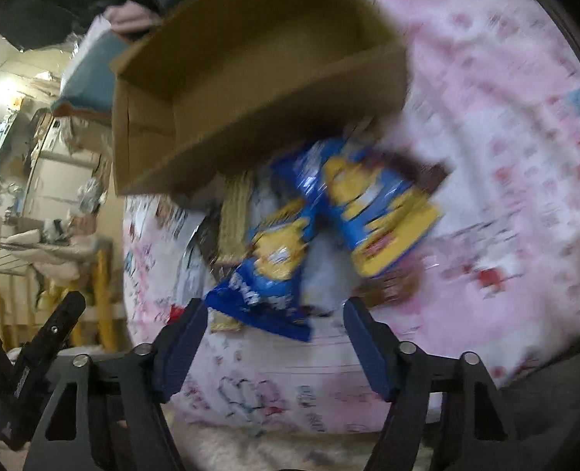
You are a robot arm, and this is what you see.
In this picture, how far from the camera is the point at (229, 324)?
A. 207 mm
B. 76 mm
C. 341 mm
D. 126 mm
A.

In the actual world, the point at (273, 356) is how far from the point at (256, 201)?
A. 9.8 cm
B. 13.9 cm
B.

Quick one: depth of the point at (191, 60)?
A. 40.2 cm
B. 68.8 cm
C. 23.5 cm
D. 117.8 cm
C.

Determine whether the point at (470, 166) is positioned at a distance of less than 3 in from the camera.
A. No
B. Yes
A.

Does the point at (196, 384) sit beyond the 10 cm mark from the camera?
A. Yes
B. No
A.

